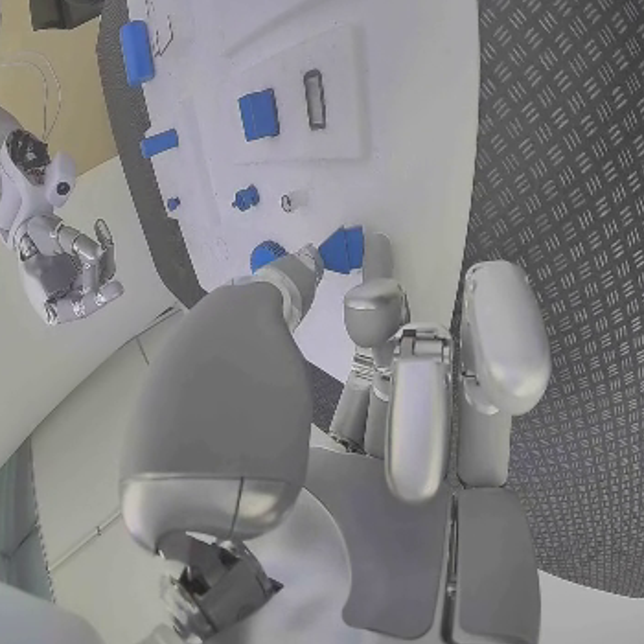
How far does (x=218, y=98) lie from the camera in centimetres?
15.5

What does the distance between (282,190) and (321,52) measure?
0.08 metres

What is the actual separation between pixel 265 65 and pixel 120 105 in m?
0.45

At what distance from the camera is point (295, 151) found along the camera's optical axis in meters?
0.13

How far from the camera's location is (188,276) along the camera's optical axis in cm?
41.9

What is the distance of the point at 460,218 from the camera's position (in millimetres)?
101

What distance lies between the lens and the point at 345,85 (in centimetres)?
9.5

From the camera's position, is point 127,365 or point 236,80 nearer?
point 236,80

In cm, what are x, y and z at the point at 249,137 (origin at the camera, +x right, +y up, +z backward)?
(-4.1, 8.4, -12.5)

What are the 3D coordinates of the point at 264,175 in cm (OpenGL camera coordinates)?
(-4.2, 8.6, -16.9)

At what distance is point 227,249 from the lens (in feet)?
0.85

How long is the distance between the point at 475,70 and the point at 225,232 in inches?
9.49

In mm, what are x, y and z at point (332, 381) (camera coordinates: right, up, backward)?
(10, -48, -248)

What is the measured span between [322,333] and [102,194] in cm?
138.3

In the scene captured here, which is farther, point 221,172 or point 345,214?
point 221,172

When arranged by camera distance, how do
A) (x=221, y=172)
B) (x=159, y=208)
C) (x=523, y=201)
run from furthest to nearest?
(x=159, y=208)
(x=221, y=172)
(x=523, y=201)

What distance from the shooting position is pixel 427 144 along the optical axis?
0.09 m

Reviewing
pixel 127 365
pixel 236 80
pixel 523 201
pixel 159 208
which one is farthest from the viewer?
pixel 127 365

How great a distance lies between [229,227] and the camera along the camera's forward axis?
236 mm

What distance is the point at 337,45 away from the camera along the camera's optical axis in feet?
0.28

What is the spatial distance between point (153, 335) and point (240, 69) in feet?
5.61

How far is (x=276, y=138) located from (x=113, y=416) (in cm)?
152.8

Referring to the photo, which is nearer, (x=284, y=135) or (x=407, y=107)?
(x=407, y=107)
